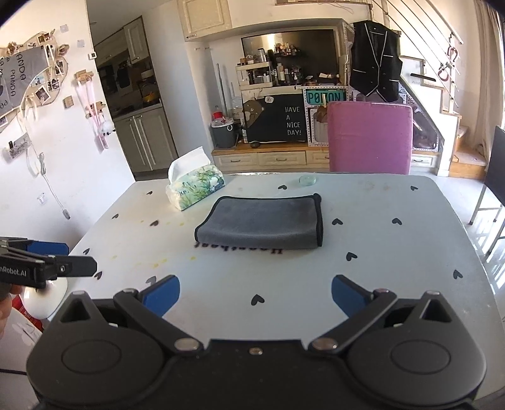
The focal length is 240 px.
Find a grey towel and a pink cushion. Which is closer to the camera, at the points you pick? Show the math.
Grey towel: at (242, 222), depth ≈ 57.2 cm
Pink cushion: at (369, 136), depth ≈ 166.3 cm
Comparison: 57.2 < 166.3
Answer: grey towel
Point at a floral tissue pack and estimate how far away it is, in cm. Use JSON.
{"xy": [193, 178], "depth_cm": 68.8}
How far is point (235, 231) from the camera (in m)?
0.546
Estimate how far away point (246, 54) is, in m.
2.007
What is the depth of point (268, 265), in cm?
47.5
